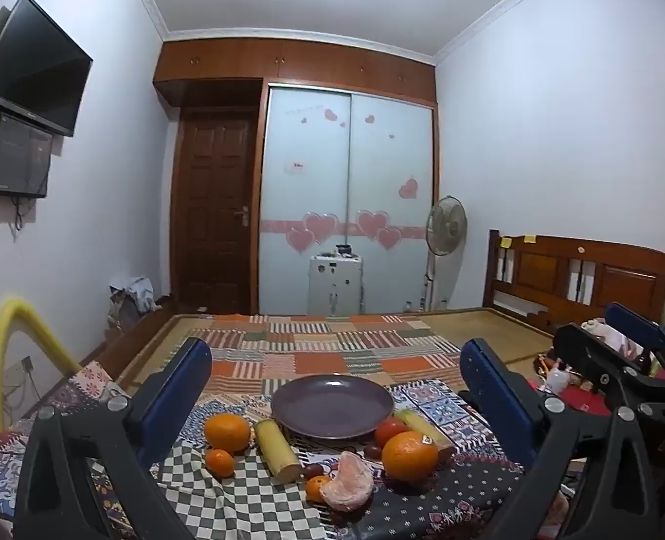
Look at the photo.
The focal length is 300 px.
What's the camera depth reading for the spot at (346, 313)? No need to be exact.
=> Approx. 7 feet.
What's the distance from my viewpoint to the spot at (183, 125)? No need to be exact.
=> Approx. 8 feet.
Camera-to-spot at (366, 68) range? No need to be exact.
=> Approx. 7 feet.
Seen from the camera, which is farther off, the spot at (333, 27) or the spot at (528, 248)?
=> The spot at (333, 27).
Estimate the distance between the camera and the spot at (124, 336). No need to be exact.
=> Approx. 3 feet.
